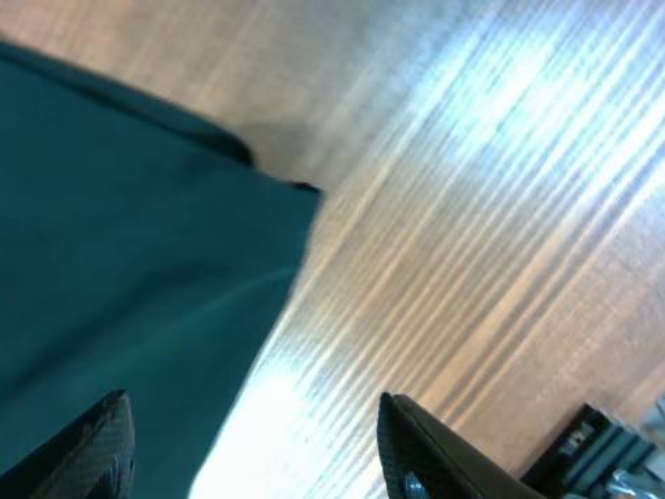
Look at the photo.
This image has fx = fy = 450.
- Along the tool's pointing axis, how far past the tip is the garment at [65, 248]? Round it.
- 10 cm
- I need to line up with the garment at [65, 248]. How far sideways? Round it.
- left by 8 cm
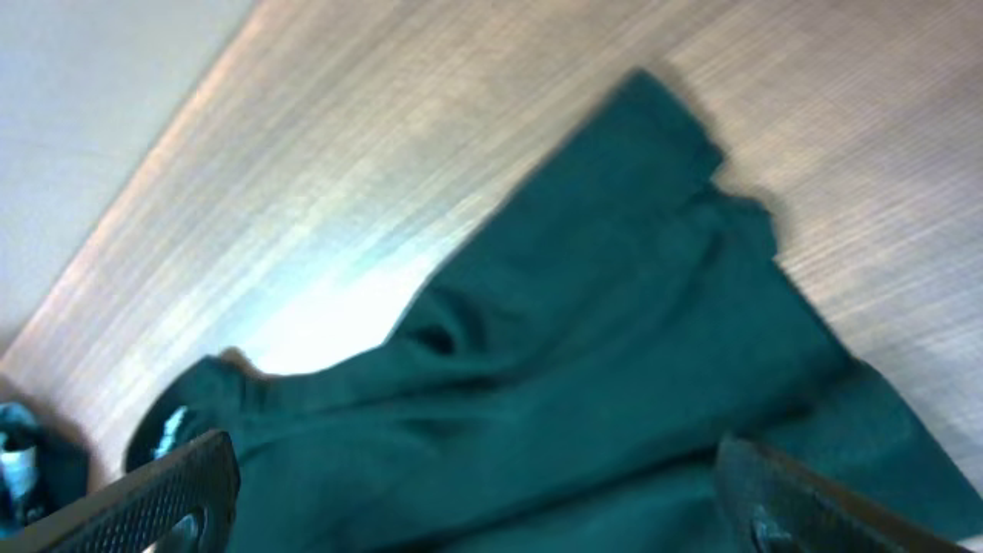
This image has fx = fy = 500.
- Along the tool's pointing axis, how far past the tip is the garment at [612, 338]? Round it.
- 16 cm
- I need to line up with the garment at [612, 338]. How far sideways? Round it.
- right by 7 cm
